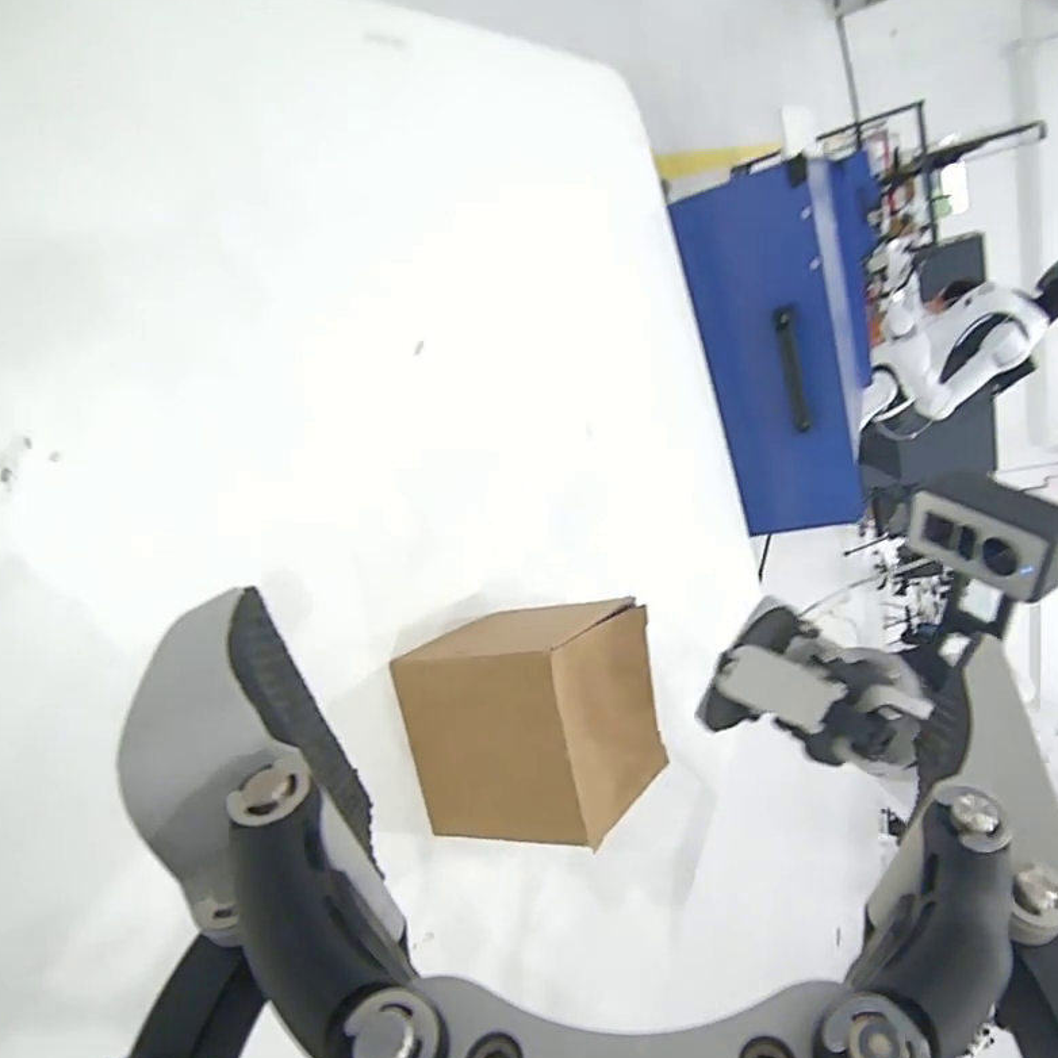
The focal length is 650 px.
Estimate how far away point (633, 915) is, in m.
0.438
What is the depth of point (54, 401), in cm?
16.2
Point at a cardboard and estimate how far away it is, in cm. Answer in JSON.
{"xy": [526, 712], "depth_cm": 24.3}
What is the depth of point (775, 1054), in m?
0.061
